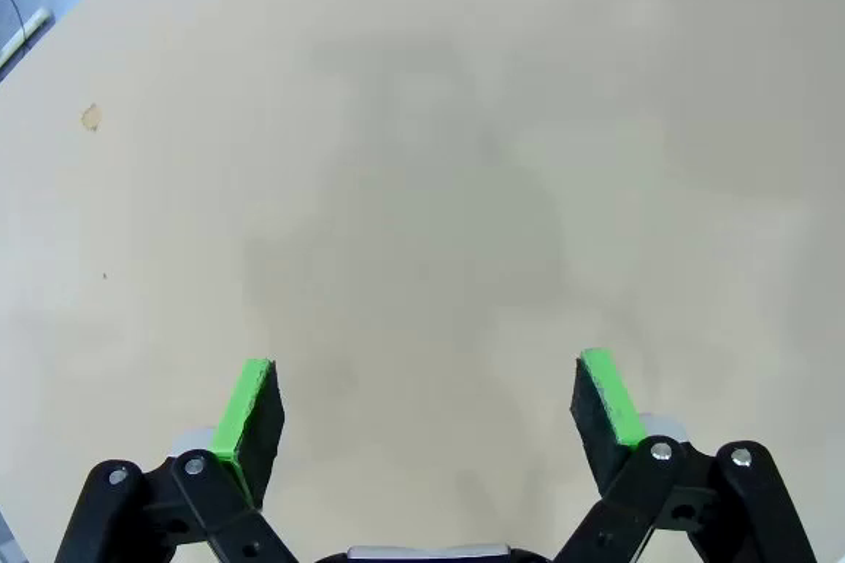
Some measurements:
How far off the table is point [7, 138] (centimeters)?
0.0 cm
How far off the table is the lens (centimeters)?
25.4 cm
